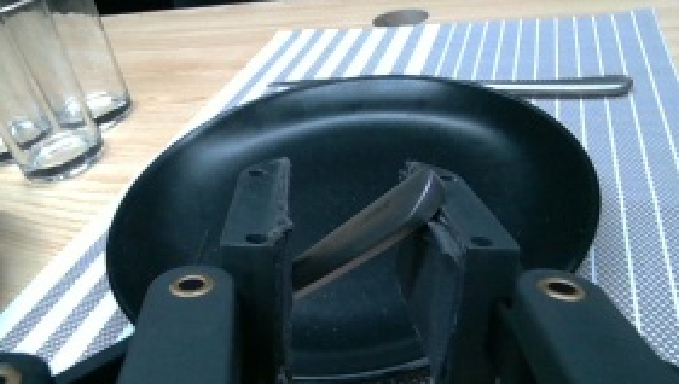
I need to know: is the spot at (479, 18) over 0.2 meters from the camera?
Yep.
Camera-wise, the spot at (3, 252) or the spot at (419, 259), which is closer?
The spot at (419, 259).
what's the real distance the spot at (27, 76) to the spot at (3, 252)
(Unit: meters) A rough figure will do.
0.10 meters.
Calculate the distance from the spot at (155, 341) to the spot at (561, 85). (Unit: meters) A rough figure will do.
0.31 meters.
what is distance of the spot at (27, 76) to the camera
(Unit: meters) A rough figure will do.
0.30 meters.
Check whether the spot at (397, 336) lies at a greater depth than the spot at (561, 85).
Nope.
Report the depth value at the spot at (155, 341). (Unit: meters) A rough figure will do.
0.06 meters.
